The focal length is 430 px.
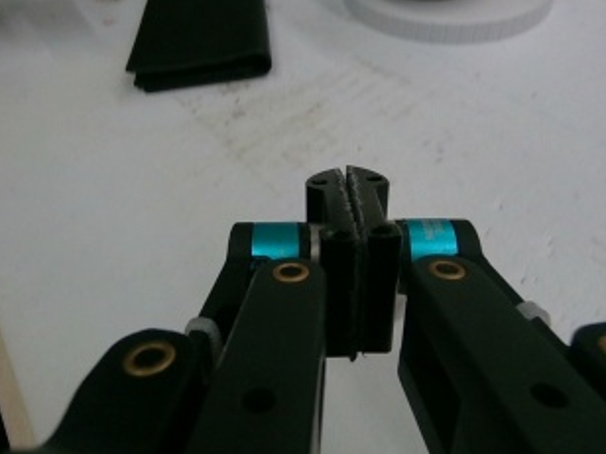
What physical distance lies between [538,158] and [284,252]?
0.633ft

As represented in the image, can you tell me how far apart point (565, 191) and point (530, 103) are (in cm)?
7.3

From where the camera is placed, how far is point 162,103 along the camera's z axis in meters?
0.288

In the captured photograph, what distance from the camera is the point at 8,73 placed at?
0.329 m

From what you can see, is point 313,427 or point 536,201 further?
point 536,201

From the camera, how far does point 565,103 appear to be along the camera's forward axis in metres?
0.254

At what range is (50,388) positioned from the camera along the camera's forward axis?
0.570 feet

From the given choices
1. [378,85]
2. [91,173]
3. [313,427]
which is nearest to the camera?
[313,427]

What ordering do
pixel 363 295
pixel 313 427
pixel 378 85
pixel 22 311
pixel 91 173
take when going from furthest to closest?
pixel 378 85
pixel 91 173
pixel 22 311
pixel 363 295
pixel 313 427

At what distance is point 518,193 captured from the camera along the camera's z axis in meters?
0.214

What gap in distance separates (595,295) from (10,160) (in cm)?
32.4

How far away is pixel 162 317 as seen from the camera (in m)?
0.189

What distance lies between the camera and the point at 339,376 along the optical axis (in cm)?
16.6

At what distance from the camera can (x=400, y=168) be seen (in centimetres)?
23.2

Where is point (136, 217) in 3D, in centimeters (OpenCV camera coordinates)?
(-8.8, -0.5, 22.6)

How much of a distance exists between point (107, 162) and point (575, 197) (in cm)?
25.7

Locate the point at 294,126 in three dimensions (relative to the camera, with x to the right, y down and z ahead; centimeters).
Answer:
(-0.5, -6.1, 26.1)

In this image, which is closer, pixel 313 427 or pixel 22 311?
pixel 313 427

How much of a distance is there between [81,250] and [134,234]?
0.027 meters

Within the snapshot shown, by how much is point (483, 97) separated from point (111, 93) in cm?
25.0

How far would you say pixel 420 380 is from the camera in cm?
7.7

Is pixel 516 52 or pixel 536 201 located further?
pixel 516 52

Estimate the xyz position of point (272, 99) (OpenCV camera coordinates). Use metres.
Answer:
(-0.020, -0.084, 0.280)
